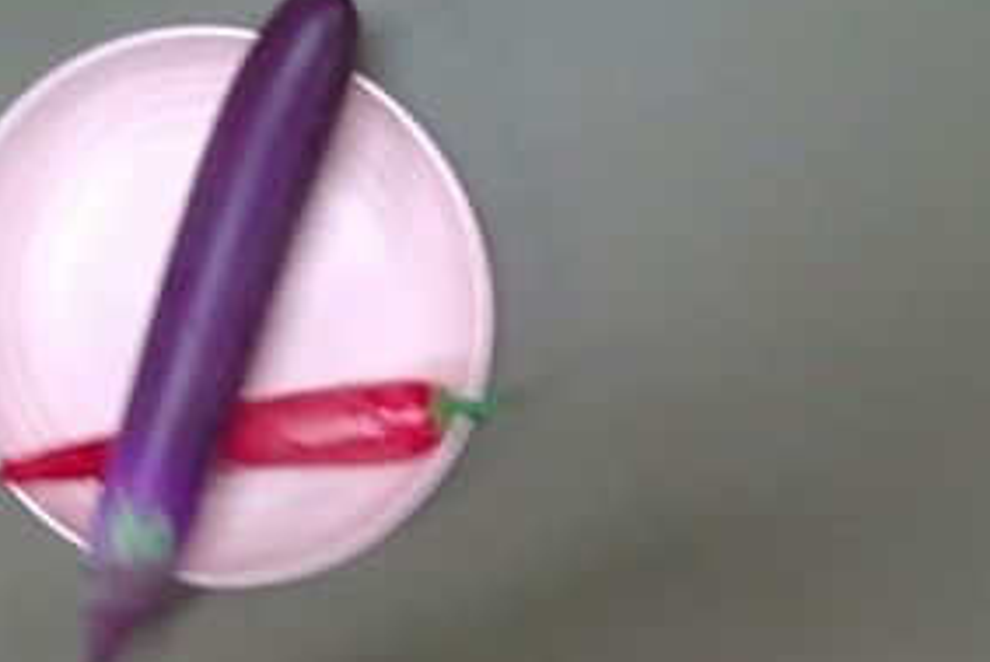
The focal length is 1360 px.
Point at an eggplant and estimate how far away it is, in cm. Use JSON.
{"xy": [285, 96], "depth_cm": 45.5}
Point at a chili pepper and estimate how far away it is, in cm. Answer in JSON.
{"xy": [393, 418], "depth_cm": 50.0}
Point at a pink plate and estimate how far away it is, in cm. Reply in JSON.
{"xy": [75, 183], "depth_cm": 48.8}
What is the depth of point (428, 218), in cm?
49.0
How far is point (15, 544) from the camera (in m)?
0.522
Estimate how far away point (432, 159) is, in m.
0.479
